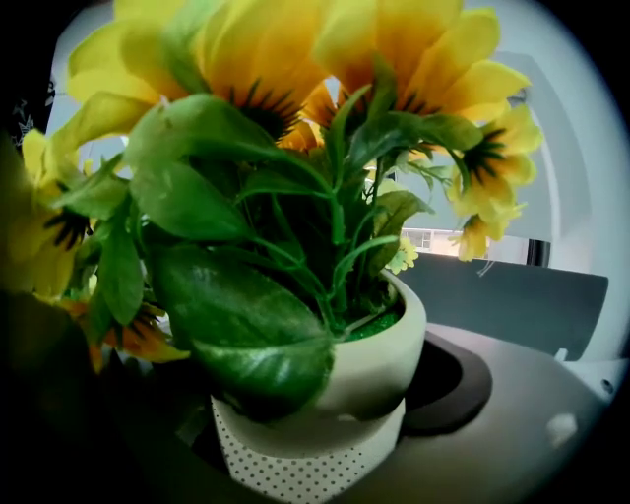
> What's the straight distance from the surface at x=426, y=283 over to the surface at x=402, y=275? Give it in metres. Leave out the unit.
0.065
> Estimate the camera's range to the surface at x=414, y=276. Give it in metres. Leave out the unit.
0.328
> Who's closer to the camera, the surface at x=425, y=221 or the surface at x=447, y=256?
surface at x=447, y=256
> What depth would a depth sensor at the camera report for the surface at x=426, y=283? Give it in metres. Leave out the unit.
0.309
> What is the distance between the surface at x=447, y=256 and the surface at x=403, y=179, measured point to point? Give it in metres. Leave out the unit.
0.422
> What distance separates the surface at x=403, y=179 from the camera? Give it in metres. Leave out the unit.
0.545
